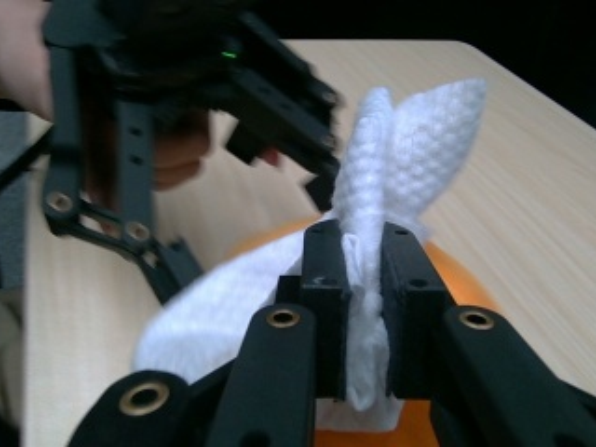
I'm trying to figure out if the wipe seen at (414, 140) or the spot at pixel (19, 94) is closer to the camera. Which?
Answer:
the wipe seen at (414, 140)
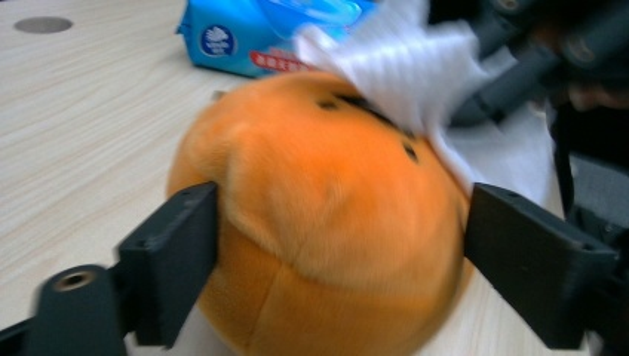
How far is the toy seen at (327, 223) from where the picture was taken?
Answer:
approximately 7.6 centimeters
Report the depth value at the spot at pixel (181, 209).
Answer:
approximately 7.0 centimeters
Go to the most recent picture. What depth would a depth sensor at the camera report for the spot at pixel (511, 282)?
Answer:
approximately 7.4 centimeters
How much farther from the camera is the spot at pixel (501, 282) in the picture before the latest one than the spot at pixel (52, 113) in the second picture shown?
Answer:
4.7 centimeters
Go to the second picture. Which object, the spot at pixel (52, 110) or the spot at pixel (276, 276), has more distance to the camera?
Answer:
the spot at pixel (52, 110)
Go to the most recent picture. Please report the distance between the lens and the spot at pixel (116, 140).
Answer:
approximately 22.6 centimeters
